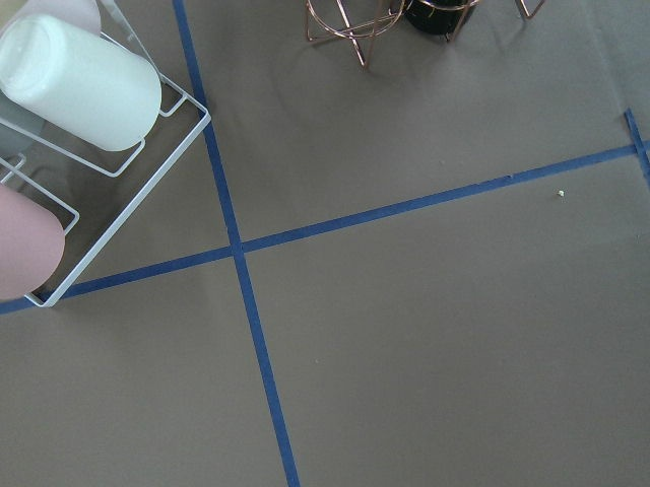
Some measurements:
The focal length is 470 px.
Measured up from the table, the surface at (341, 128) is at 0.000 m.
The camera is 0.428 m above the table.
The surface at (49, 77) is 0.150 m above the table.
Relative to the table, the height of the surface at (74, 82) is 0.141 m.
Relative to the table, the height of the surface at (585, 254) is 0.000 m.
